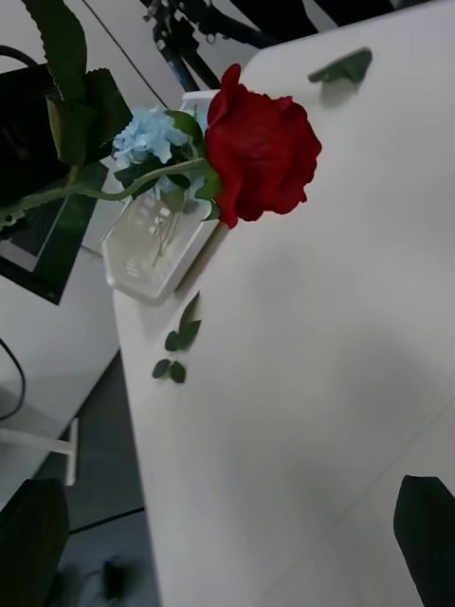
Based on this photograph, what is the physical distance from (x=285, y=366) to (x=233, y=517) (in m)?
0.160

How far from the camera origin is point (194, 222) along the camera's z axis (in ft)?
2.432

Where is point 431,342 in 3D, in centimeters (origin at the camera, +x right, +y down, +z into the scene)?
(16.1, 2.9, 28.5)

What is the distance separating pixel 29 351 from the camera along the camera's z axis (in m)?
2.626

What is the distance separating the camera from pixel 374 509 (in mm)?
268

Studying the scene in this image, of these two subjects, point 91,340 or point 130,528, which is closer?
point 130,528

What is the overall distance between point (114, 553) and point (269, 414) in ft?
6.492

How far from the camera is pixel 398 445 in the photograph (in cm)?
27.3

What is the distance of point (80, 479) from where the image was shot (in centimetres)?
254.2

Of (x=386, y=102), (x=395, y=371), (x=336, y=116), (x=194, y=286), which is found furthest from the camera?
(x=194, y=286)

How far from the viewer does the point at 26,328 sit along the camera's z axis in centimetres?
253.7

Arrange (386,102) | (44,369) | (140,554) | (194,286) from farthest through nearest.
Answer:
(44,369) → (140,554) → (194,286) → (386,102)

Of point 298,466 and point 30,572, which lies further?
point 298,466

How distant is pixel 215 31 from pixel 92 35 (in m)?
1.311

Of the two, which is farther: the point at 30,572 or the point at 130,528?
the point at 130,528

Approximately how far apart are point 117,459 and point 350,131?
2276mm

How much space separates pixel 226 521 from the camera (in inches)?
14.82

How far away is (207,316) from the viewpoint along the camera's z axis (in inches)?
22.64

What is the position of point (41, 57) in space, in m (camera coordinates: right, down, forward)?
(-0.910, -1.242, 1.847)

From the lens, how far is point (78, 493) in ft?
8.149

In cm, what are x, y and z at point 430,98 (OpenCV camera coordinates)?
(21.9, -21.7, 38.7)

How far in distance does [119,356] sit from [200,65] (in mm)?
2178

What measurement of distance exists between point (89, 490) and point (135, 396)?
2124 millimetres
